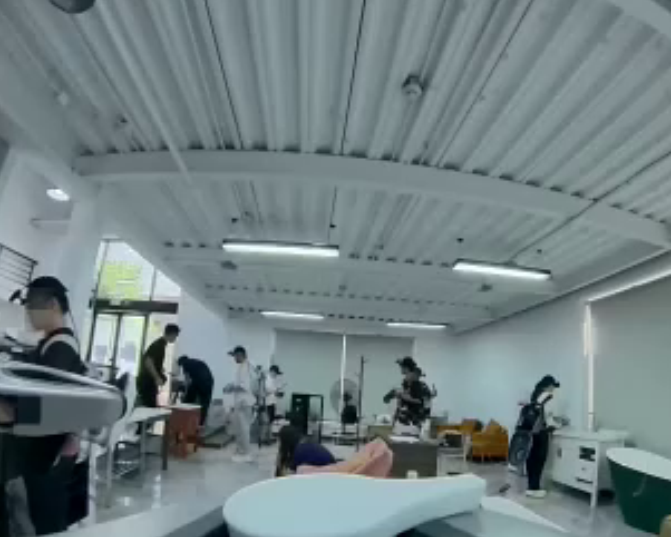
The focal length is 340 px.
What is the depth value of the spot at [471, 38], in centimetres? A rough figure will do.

Approx. 151 centimetres.

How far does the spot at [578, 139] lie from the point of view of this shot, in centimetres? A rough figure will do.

Approx. 201 centimetres.

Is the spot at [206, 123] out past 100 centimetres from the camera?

Yes.

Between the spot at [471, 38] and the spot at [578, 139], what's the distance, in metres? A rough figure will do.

Approx. 1.12 metres.

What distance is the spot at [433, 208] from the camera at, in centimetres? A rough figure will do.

Approx. 309 centimetres.

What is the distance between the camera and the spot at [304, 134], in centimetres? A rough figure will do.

Approx. 229 centimetres.

